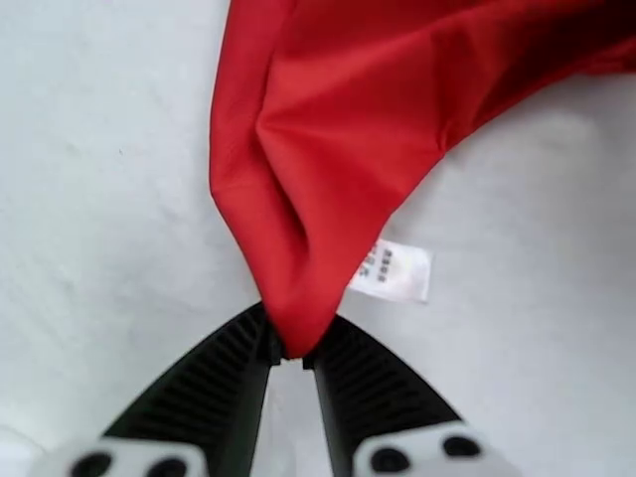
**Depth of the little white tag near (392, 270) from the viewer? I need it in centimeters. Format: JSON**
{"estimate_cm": 15.6}

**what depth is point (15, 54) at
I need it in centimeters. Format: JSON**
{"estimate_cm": 20.3}

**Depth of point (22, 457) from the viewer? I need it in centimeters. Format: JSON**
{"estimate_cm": 20.7}

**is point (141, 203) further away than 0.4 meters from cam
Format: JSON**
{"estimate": false}

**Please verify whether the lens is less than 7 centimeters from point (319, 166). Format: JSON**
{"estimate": false}

